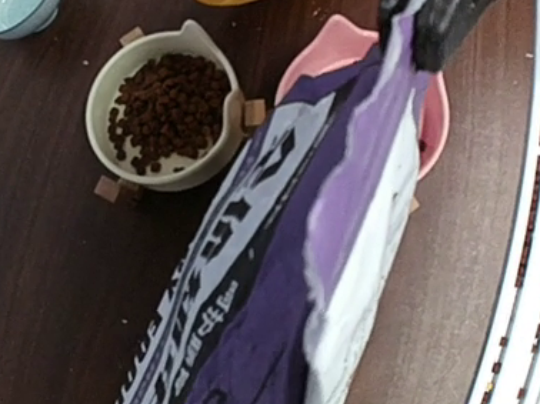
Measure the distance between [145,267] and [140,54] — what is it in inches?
7.13

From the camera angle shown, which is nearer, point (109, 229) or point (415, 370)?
point (415, 370)

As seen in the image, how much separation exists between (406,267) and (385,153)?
0.30 m

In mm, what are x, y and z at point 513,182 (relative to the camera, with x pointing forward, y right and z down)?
(363, 201, -15)

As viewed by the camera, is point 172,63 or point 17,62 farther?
point 17,62

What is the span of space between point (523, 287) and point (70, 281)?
384mm

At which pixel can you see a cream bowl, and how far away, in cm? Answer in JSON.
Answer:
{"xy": [103, 94], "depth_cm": 37.3}

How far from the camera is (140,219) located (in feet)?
1.31

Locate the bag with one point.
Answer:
(325, 261)

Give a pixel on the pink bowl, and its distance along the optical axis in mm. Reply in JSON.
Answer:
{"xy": [342, 46], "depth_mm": 354}

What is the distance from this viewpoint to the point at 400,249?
14.47 inches

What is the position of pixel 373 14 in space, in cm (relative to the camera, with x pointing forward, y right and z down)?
(40.4, 9.5, -16.6)

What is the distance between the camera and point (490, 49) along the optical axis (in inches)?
15.10

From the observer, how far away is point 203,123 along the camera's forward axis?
36.8 cm

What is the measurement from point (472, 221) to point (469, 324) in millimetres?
81

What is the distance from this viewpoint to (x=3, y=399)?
1.268 feet

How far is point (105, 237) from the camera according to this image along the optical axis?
0.40 metres

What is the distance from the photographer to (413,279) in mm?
362

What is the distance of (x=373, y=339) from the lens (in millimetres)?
358

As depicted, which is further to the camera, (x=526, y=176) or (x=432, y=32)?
(x=526, y=176)
